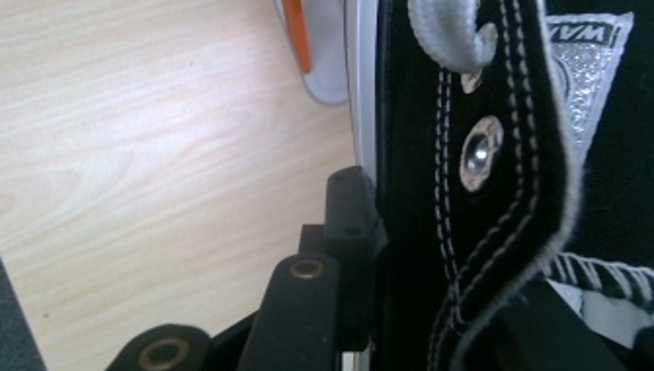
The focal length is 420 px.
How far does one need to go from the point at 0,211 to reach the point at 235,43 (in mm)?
219

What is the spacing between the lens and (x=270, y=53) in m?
0.355

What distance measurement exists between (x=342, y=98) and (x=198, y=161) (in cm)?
13.0

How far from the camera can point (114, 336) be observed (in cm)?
33.4

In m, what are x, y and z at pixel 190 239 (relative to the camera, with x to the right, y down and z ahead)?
(-0.110, 0.043, 0.344)

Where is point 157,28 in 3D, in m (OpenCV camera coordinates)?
(-0.137, -0.127, 0.341)

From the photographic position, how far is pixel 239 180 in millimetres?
351

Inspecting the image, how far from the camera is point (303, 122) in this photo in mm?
359

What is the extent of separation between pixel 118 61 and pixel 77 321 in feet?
0.669

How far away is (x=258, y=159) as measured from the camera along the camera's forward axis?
353 millimetres

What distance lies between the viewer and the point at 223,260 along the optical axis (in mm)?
349

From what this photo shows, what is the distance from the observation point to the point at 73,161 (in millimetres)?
330

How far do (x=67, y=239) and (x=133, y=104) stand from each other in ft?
0.378

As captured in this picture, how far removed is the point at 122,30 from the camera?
336mm

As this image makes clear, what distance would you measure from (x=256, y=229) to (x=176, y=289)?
0.258 feet

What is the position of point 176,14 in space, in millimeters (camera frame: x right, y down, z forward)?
(-122, -139, 343)

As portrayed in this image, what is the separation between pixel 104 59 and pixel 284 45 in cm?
14.2

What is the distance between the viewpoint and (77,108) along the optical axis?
0.331 meters
